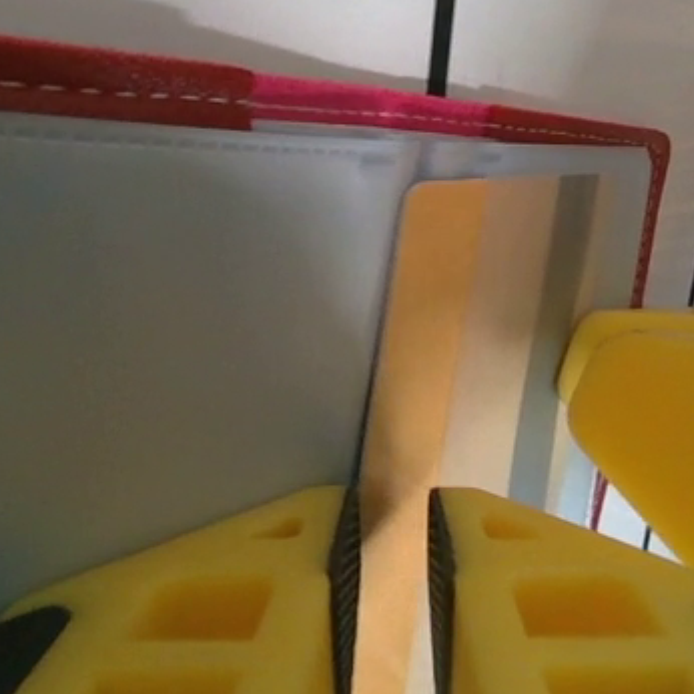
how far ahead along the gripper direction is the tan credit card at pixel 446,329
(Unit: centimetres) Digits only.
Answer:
2.1
